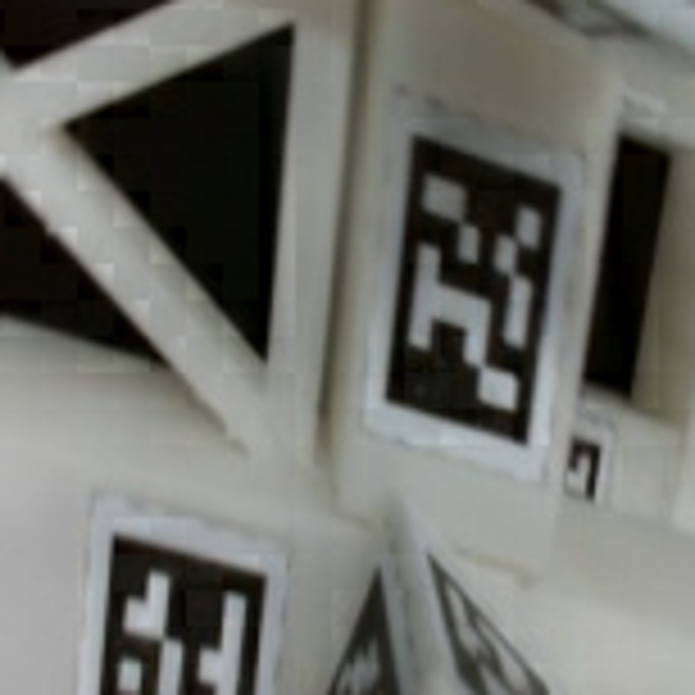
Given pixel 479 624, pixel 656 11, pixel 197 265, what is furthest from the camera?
pixel 197 265

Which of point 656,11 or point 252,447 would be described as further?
point 252,447

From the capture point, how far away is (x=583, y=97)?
3.60 inches

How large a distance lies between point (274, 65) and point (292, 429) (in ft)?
0.297

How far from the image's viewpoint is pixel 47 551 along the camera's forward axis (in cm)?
9.3

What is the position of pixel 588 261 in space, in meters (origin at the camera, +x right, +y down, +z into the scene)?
(0.032, -0.006, 0.094)

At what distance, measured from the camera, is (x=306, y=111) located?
9.7 cm

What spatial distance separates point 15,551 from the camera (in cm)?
9.3

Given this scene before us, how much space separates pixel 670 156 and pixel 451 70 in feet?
0.437

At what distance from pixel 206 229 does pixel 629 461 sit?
0.367 ft

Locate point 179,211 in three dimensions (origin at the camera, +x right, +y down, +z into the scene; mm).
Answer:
(-43, -19, 185)

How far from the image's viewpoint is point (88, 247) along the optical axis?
0.097m

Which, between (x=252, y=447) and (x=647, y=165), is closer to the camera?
(x=252, y=447)

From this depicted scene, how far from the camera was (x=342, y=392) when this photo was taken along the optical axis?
96 mm

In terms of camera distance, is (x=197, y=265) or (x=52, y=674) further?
(x=197, y=265)

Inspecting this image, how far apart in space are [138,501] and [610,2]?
0.214 ft

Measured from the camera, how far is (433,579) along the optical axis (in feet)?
0.280

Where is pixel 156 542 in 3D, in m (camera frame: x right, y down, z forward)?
(-0.025, 0.014, 0.094)

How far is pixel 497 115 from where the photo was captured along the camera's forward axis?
0.299 feet

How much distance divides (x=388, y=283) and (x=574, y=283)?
0.025 m

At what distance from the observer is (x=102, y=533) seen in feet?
0.307

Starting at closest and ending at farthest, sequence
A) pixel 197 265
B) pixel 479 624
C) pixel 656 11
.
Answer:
pixel 656 11
pixel 479 624
pixel 197 265
